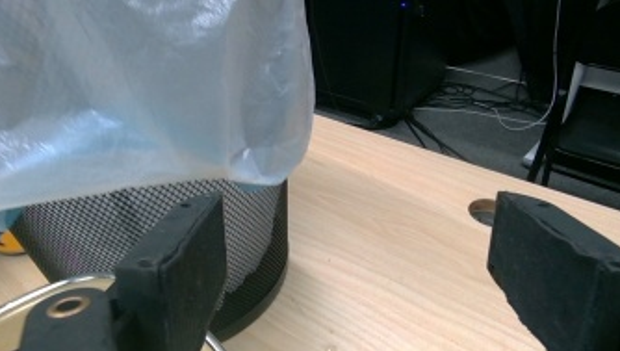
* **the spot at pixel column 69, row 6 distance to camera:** 140 millimeters
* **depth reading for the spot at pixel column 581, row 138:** 1001 millimeters
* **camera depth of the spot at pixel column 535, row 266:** 80 millimeters
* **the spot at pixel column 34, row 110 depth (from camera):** 155 millimeters
